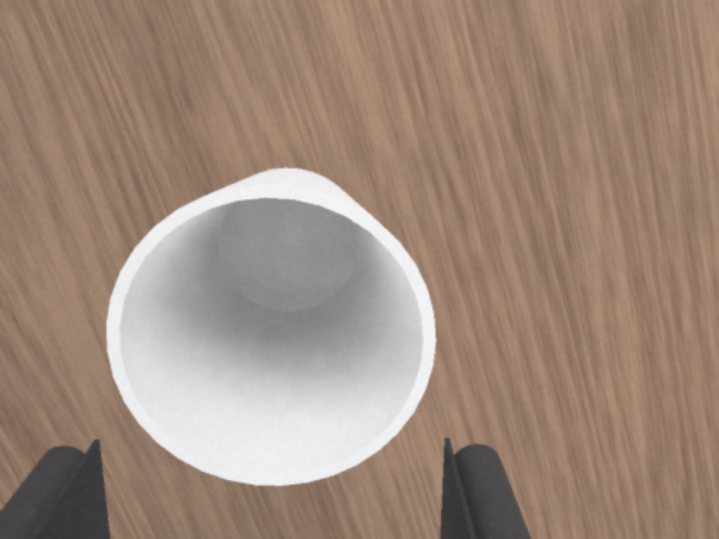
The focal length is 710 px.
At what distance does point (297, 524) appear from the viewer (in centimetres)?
29.0

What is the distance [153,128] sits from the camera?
23.8 centimetres

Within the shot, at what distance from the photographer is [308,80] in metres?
0.236

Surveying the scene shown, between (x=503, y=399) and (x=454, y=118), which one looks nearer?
(x=454, y=118)

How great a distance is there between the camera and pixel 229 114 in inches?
9.38

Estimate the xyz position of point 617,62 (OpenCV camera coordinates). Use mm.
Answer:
(87, -70, 240)

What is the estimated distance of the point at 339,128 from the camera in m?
0.242

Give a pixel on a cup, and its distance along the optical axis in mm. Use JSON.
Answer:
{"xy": [271, 331], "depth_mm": 243}

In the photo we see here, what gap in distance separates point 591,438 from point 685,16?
16.1 cm

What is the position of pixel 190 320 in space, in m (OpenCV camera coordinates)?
(-0.051, 0.015, 0.213)

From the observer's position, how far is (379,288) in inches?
8.52

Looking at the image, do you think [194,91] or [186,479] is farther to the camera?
[186,479]

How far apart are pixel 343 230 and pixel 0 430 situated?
0.152m

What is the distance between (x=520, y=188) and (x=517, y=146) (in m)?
0.015

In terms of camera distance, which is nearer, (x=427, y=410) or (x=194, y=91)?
(x=194, y=91)

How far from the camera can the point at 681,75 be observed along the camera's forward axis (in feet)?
0.795

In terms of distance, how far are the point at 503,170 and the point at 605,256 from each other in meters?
0.051

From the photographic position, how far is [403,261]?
0.165 metres
